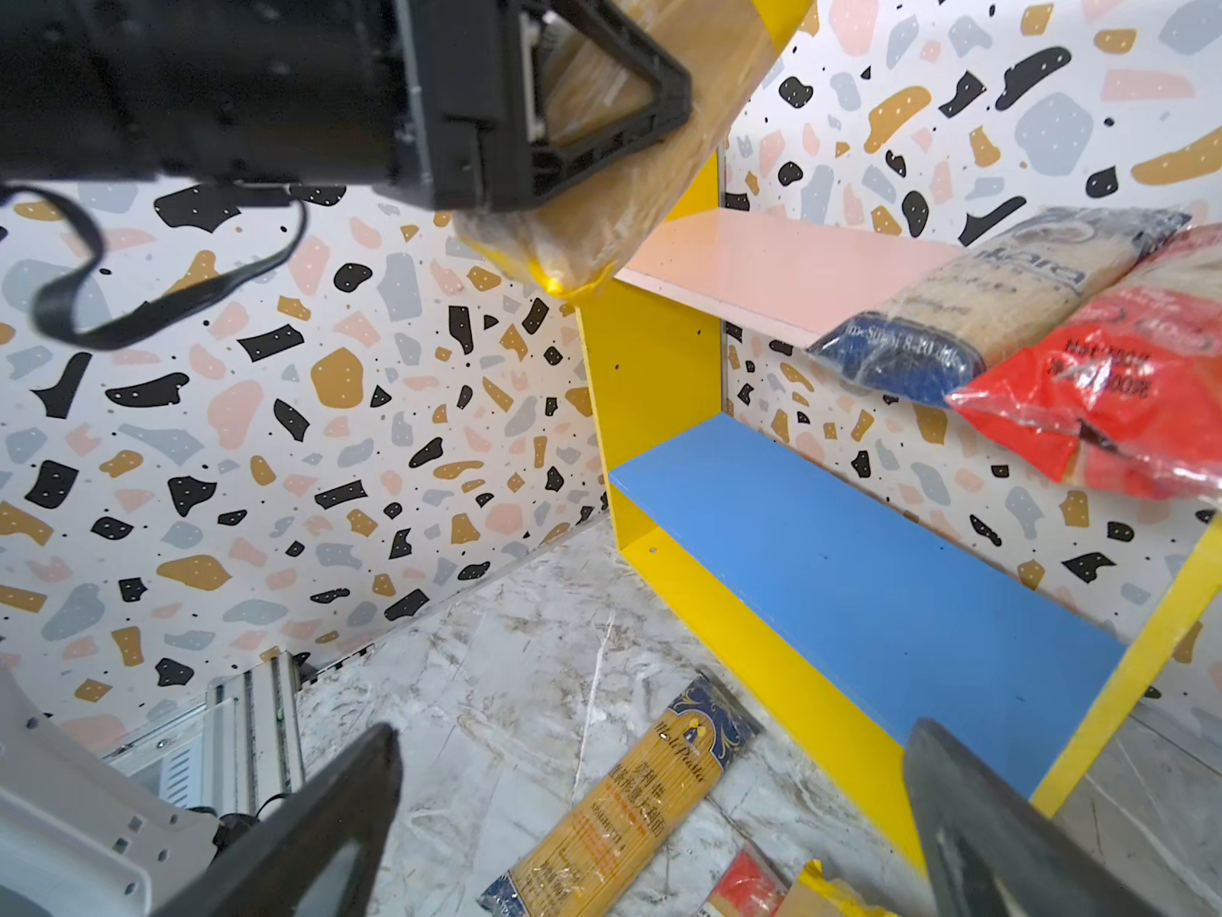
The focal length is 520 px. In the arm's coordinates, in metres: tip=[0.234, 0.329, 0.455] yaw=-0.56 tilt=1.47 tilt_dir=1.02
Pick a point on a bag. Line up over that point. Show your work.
Bag: pixel (912, 348)
Spot straight below the gripper: below the image
Error right in the image ≈ 0.116 m
Error up in the image ≈ 0.156 m
Image right, in the arm's axes = (cos(yaw), sin(yaw)) = (cos(-0.56), sin(-0.56)) = (0.847, -0.531)
Image up, in the arm's axes = (-sin(yaw), cos(yaw)) = (0.531, 0.847)
Move = error right * image right + error up * image up = 0.116 * (0.847, -0.531) + 0.156 * (0.531, 0.847) = (0.181, 0.071) m
Goal = tip + move = (0.234, 0.329) + (0.181, 0.071) = (0.415, 0.400) m
Length of the move = sqrt(0.181^2 + 0.071^2) = 0.194 m
Lined up before the move (within 0.02 m)? 0.194 >= 0.02, so no
